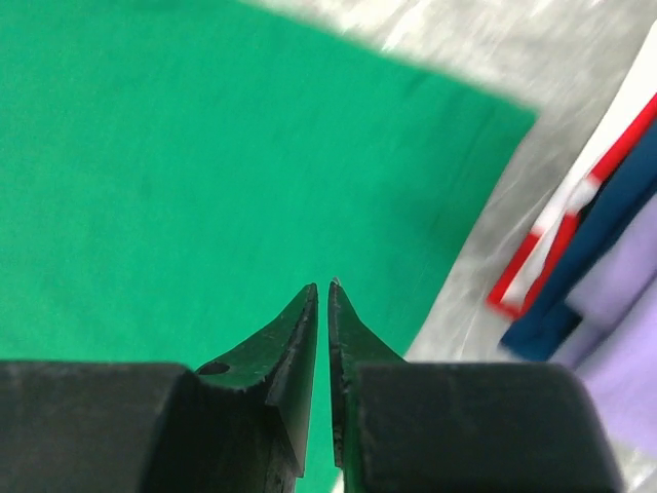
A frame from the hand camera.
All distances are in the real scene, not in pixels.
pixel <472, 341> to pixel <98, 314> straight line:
22.5 centimeters
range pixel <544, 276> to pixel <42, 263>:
27.2 centimeters
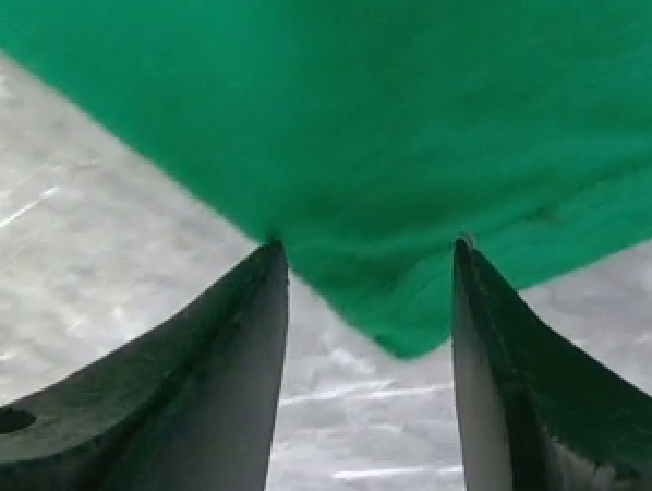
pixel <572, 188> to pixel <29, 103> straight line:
9.0 centimeters
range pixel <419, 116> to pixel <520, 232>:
3.7 centimeters
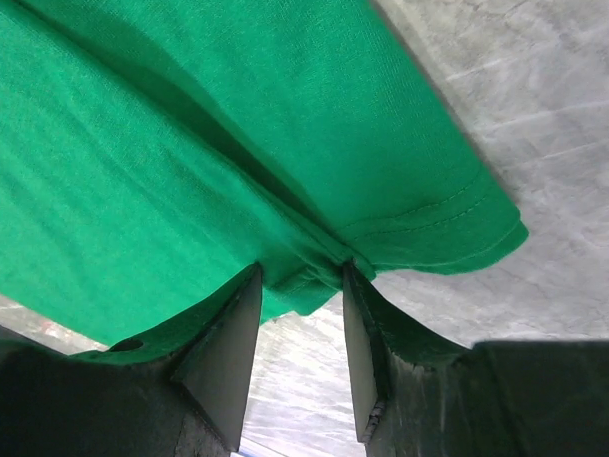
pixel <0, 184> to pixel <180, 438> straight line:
16.7 centimeters
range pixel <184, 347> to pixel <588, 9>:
10.2 centimeters
